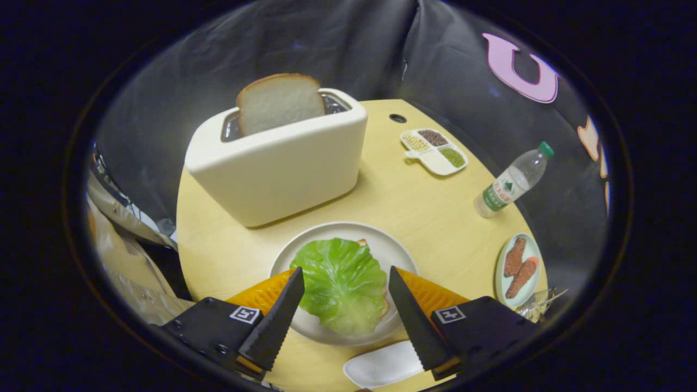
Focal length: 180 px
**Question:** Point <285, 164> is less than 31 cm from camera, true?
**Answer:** yes

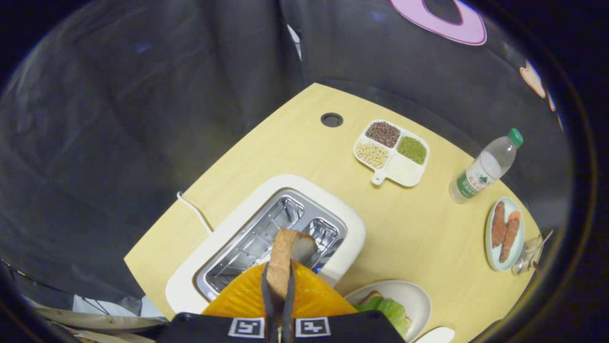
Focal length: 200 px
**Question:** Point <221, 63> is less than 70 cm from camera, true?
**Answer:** yes

